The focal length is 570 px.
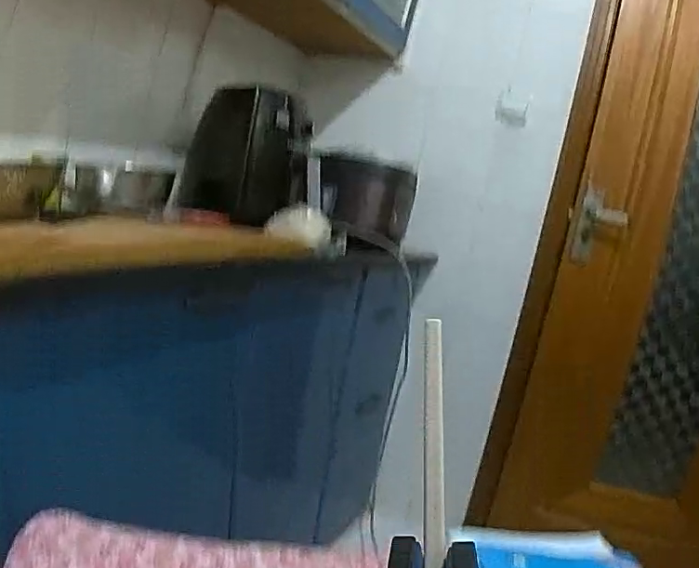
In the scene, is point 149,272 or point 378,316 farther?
point 378,316

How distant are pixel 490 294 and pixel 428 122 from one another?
499 mm

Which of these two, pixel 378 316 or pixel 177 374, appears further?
pixel 378 316

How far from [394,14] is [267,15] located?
1.090ft

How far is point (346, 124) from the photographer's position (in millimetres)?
1604

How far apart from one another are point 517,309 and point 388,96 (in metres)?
0.692

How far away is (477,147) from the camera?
1.467 metres

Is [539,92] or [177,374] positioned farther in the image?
[539,92]

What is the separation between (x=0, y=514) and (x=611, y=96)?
4.557 feet

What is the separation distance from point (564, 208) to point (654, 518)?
33.09 inches

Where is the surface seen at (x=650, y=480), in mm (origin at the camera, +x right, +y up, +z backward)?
(770, -483, -1259)

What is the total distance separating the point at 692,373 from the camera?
3.985 ft

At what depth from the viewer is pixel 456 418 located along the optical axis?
1.511 metres

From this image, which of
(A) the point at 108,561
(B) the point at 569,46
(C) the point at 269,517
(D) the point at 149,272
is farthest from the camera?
(B) the point at 569,46

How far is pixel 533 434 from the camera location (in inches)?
51.99

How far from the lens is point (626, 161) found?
3.998ft

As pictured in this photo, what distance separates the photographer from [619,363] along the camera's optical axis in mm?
1256

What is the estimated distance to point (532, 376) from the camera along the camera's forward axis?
1.311 meters

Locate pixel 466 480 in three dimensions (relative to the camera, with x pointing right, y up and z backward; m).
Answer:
(0.322, -0.545, -1.508)

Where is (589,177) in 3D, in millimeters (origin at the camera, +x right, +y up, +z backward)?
(544, 270, -1244)

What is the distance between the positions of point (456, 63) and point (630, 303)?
78.8cm

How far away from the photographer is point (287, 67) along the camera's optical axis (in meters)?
1.567

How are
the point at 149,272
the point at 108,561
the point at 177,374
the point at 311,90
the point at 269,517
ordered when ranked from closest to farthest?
the point at 108,561 < the point at 149,272 < the point at 177,374 < the point at 269,517 < the point at 311,90
